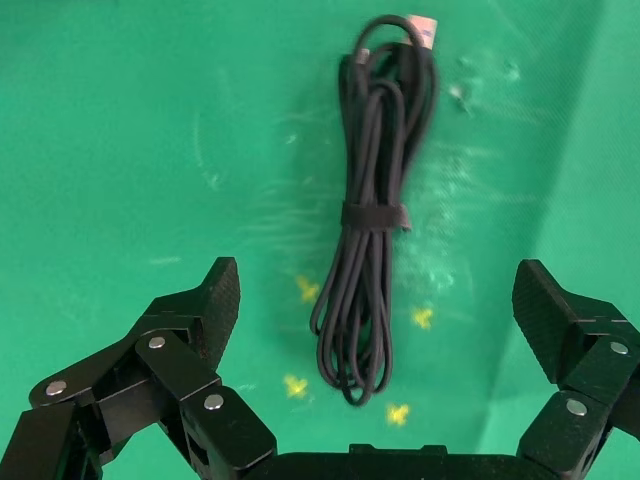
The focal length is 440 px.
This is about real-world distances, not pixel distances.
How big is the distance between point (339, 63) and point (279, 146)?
0.05 m

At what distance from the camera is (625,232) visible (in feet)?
0.70

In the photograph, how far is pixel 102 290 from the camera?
28.0 cm

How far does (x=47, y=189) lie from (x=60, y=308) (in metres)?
0.08

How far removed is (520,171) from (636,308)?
9.7 cm

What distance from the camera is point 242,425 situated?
8.1 centimetres

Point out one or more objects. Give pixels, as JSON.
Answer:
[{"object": "data cable", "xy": [368, 214]}]

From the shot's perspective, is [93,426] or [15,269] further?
[15,269]

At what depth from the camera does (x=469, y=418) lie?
0.25m

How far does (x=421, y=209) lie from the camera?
23.2 cm

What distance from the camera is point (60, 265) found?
28.2 cm

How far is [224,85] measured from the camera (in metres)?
0.24

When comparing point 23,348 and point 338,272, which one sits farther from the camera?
point 23,348

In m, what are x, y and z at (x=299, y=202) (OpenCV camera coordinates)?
(-0.011, -0.021, 0.243)

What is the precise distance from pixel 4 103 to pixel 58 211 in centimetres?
6.7

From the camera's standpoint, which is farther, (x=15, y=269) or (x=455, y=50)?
(x=15, y=269)

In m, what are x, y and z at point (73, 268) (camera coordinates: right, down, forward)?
(-0.152, 0.018, 0.281)

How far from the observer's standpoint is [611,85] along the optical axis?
20.1 centimetres
